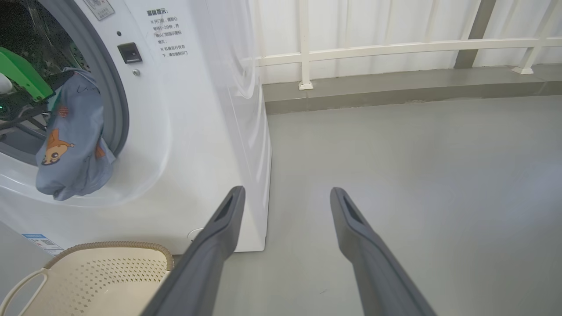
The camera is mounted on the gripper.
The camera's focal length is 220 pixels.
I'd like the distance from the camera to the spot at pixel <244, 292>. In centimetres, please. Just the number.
45
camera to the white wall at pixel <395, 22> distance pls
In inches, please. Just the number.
36
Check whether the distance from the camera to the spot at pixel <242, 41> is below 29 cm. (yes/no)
No.
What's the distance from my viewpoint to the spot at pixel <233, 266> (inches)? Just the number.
19
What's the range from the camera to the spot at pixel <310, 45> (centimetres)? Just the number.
96
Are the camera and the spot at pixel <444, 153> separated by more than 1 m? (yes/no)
No.
